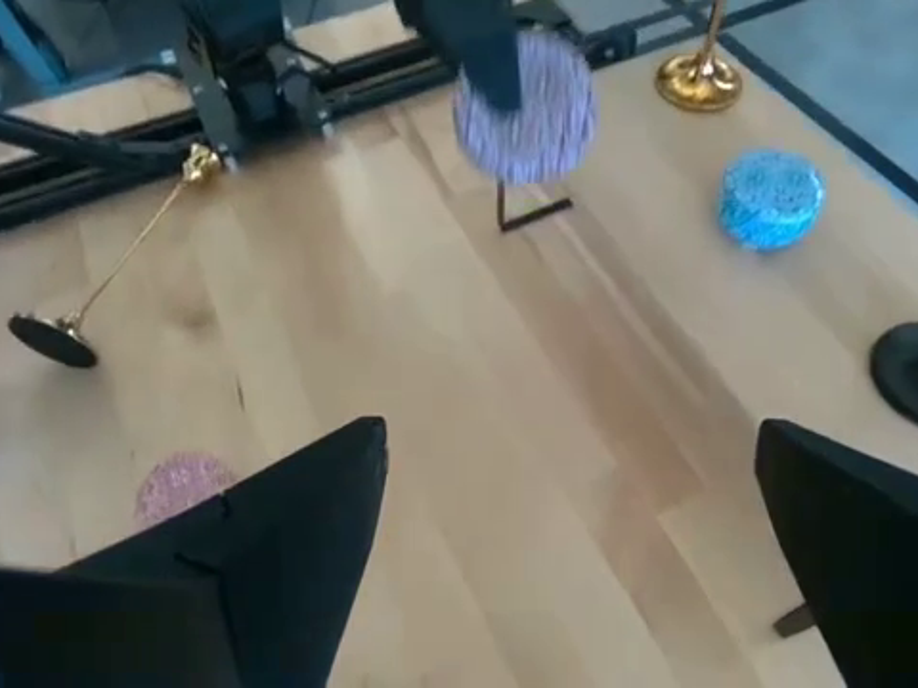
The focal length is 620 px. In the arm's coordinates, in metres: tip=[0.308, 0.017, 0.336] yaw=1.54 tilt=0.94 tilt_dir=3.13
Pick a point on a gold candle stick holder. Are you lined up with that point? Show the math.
Gold candle stick holder: pixel (700, 85)
Spot straight below the gripper: (552, 663)
Offset right in the image ≈ 0.120 m
Offset up in the image ≈ 0.384 m
Image right, in the arm's axes = (cos(yaw), sin(yaw)) = (cos(1.54), sin(1.54)) = (0.031, 1.000)
Image up, in the arm's axes = (-sin(yaw), cos(yaw)) = (-1.000, 0.031)
Move = offset right · image right + offset up · image up = 0.120 · (0.031, 1.000) + 0.384 · (-1.000, 0.031) = (-0.380, 0.132) m
Goal = tip + move = (0.308, 0.017) + (-0.380, 0.132) = (-0.072, 0.149) m
Distance to move = √((-0.380)² + 0.132²) = 0.402 m
Lined up (within 0.02 m)? 0.402 ≥ 0.02, so no
